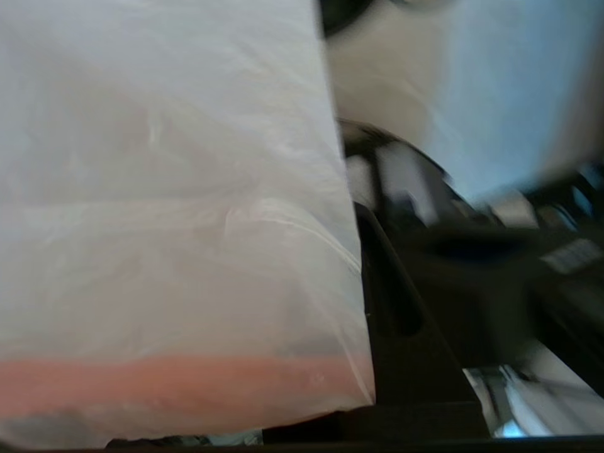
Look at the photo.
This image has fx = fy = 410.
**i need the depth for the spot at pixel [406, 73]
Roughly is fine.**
Around 85 cm

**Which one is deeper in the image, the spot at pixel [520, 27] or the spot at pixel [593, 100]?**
The spot at pixel [593, 100]

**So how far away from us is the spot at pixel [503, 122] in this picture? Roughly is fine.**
Around 101 cm

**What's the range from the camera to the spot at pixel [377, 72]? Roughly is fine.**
Around 83 cm

